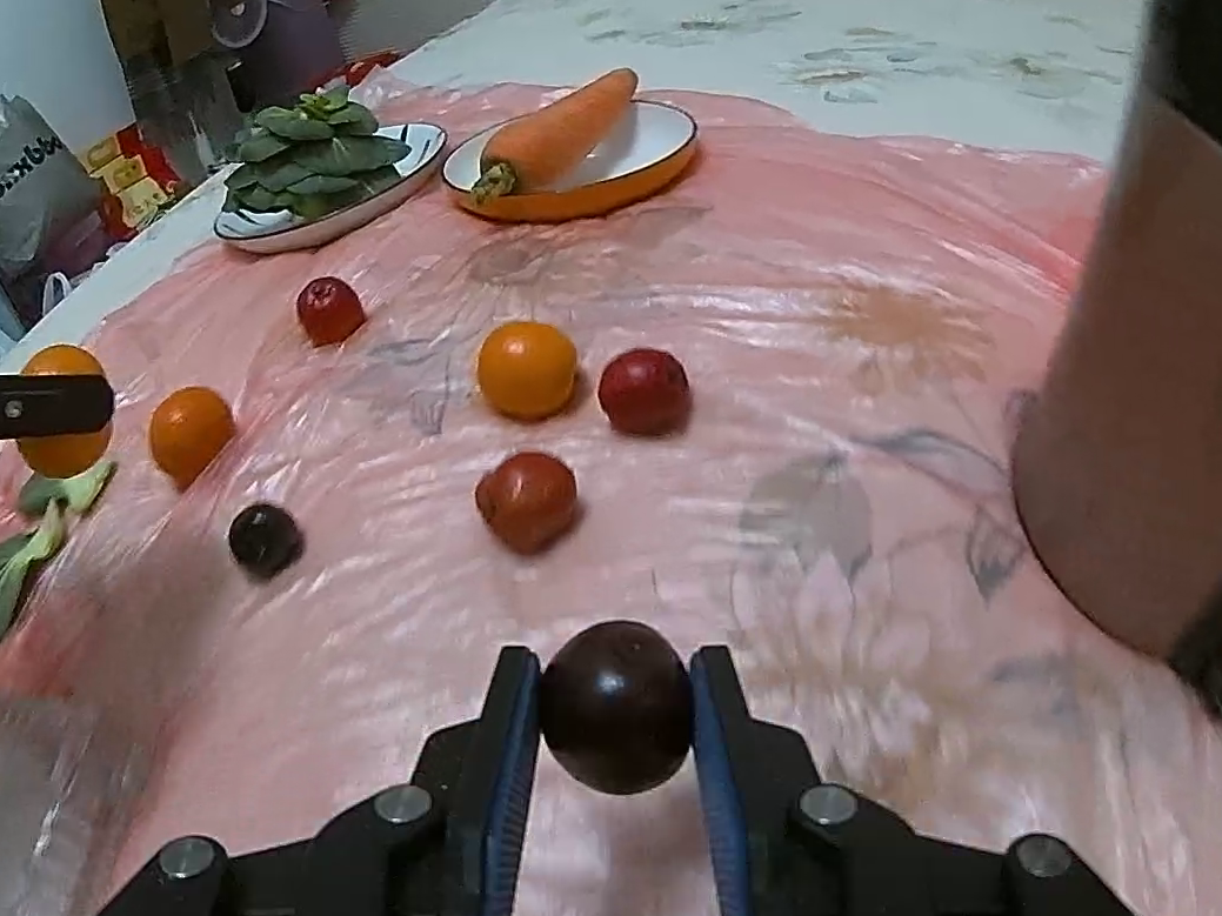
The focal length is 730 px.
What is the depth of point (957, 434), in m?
0.25
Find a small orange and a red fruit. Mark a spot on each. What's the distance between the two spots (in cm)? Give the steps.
Small orange: at (192, 425), depth ≈ 28.5 cm
Red fruit: at (642, 387), depth ≈ 26.1 cm
Gap across the image ≈ 19.9 cm
Depth gap = 28.5 - 26.1 = 2.4 cm
Total distance = √(gap across the image² + depth gap²) = √(19.9² + 2.4²) = 20.0 cm
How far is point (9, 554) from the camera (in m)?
0.27
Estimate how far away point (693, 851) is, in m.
0.16
